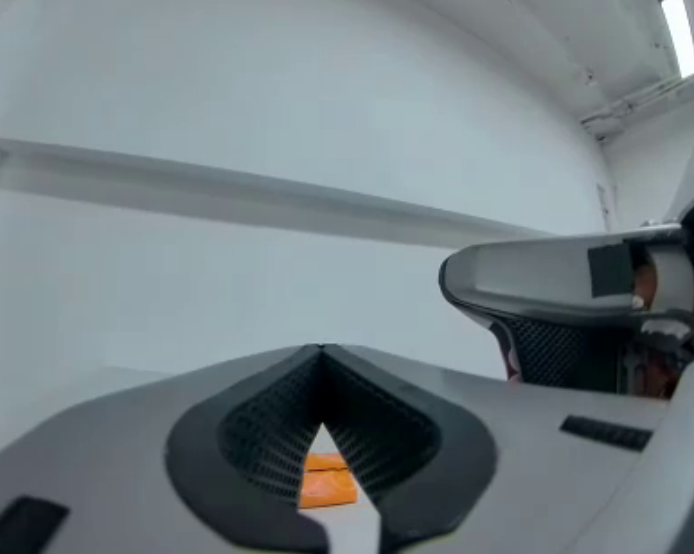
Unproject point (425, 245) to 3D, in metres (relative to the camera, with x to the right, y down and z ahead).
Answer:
(0.417, -0.159, 1.426)

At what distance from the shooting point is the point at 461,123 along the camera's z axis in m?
1.382

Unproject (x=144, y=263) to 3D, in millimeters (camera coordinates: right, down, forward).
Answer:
(-735, -19, 845)

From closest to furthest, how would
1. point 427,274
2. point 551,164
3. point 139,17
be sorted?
point 139,17 → point 427,274 → point 551,164

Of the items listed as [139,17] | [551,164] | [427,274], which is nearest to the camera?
[139,17]

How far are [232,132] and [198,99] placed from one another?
19.0cm

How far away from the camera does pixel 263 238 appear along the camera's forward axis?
1.049 meters

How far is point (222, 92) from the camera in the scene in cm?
79.7

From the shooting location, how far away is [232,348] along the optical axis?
100.1 centimetres

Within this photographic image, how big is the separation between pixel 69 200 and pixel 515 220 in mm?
2276

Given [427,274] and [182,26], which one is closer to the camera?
[182,26]

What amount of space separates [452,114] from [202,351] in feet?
5.688

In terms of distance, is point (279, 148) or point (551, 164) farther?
point (551, 164)

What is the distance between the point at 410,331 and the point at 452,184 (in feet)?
2.537

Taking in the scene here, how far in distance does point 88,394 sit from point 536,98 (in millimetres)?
3671

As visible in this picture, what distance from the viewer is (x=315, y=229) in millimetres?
1150

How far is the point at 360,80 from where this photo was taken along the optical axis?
3.525ft

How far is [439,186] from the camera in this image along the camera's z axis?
1.263 meters

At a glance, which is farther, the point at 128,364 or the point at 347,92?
the point at 347,92

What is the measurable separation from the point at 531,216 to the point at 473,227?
1.566 ft

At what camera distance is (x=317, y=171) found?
978mm

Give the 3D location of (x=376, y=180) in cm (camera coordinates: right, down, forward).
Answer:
(13.2, -40.3, 109.8)

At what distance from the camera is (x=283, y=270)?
3.572 ft
